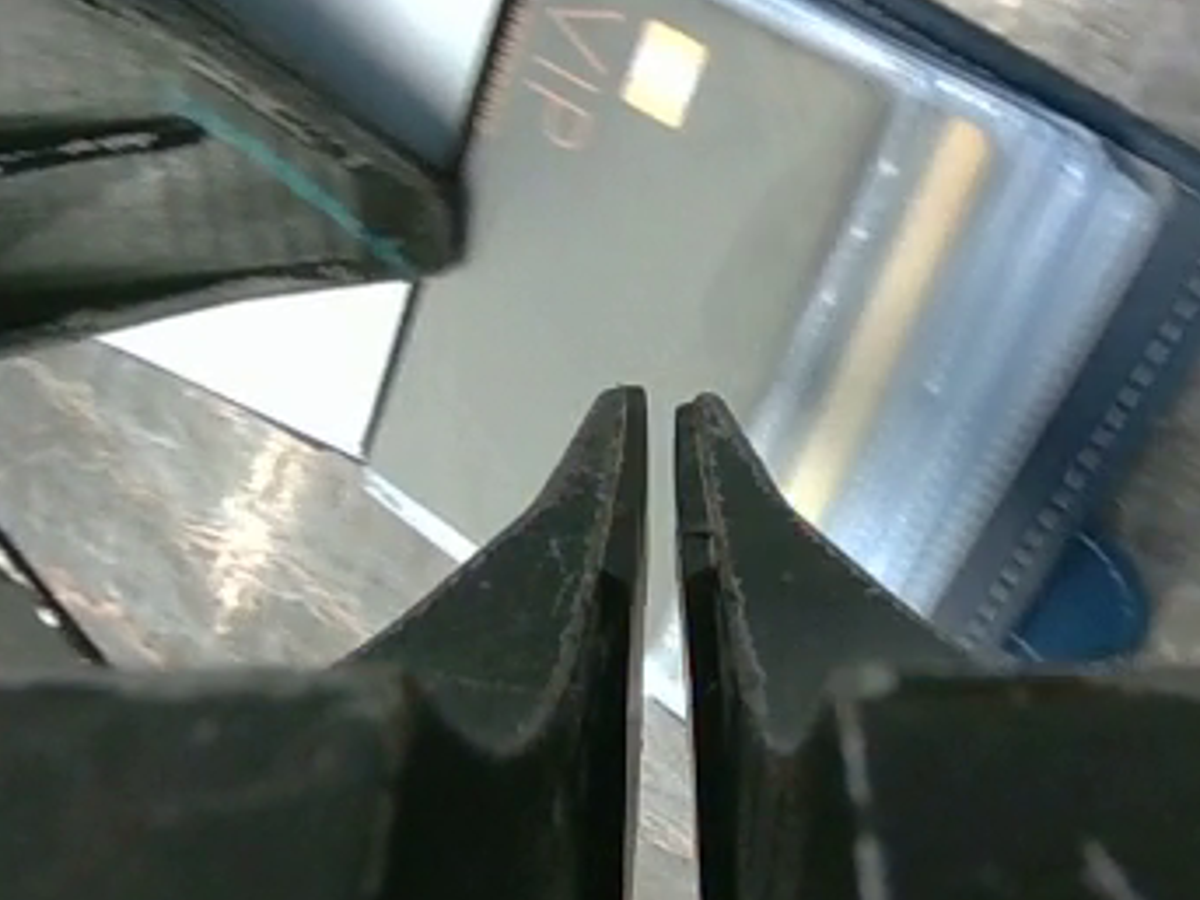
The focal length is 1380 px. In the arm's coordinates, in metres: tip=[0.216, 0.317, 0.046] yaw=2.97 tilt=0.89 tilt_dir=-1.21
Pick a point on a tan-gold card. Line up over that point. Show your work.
Tan-gold card: at (900, 299)
Going straight down, the gripper lands at: (777, 370)
Gap right in the picture ≈ 0.015 m
Gap up in the picture ≈ 0.011 m
Picture right, in the arm's axes = (cos(yaw), sin(yaw)) = (cos(2.97), sin(2.97)) = (-0.985, 0.171)
Picture up, in the arm's axes = (-sin(yaw), cos(yaw)) = (-0.171, -0.985)
Move = gap right × picture right + gap up × picture up = 0.015 × (-0.985, 0.171) + 0.011 × (-0.171, -0.985) = (-0.017, -0.008) m
New position = tip + move = (0.216, 0.317) + (-0.017, -0.008) = (0.199, 0.309) m
Length of the move = √((-0.017)² + (-0.008)²) = 0.019 m
Lined up before the move (within 0.02 m)? 0.019 < 0.02, so yes
